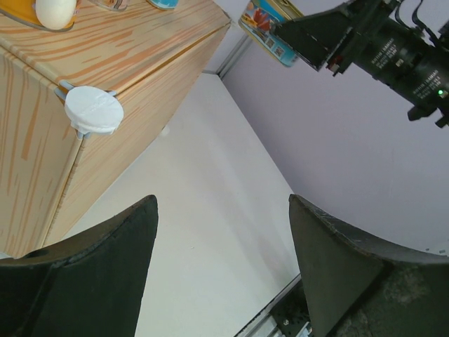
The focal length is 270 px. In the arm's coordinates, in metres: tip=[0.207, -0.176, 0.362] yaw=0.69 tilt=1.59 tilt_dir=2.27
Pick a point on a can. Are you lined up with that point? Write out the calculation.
Can: at (262, 14)
Where the gripper would land, going straight down: (75, 324)
Gap right in the picture ≈ 0.042 m
Gap up in the picture ≈ 0.282 m
Picture right, in the arm's axes = (cos(yaw), sin(yaw)) = (cos(0.69), sin(0.69)) = (0.771, 0.637)
Picture up, in the arm's axes = (-sin(yaw), cos(yaw)) = (-0.637, 0.771)
Move = gap right × picture right + gap up × picture up = 0.042 × (0.771, 0.637) + 0.282 × (-0.637, 0.771) = (-0.147, 0.244) m
Target = tip + move = (0.207, -0.176) + (-0.147, 0.244) = (0.060, 0.068) m
Distance to move = √((-0.147)² + 0.244²) = 0.285 m
Lined up (within 0.02 m)? 0.285 ≥ 0.02, so no
